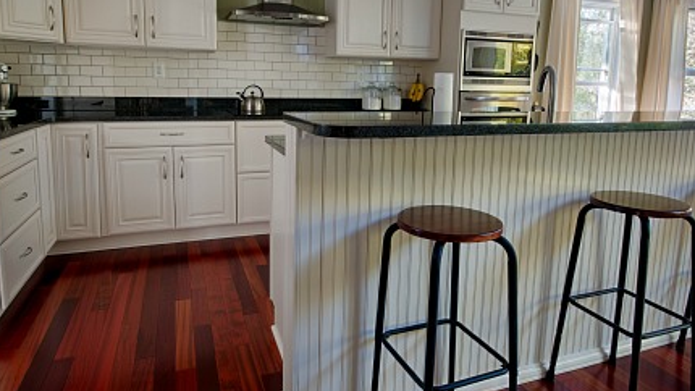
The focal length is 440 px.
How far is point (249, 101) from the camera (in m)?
3.578
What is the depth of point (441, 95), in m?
1.974
